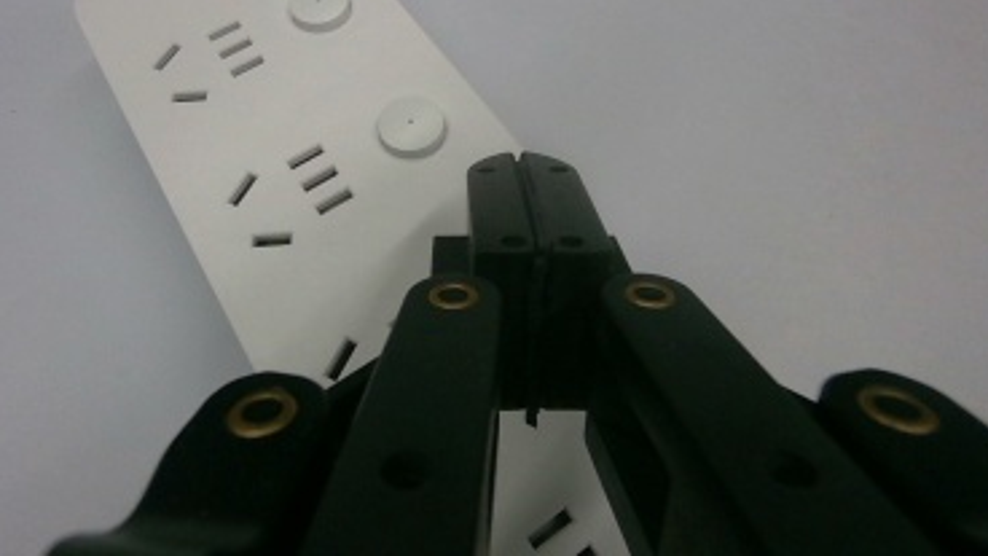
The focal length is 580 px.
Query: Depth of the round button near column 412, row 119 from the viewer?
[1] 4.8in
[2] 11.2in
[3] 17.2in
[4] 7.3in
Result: [1]
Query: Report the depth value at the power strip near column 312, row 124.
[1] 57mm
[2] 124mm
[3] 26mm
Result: [2]
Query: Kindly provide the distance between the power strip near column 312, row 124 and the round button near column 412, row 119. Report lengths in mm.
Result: 22mm.
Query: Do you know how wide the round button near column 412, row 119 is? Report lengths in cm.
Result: 1.4cm.
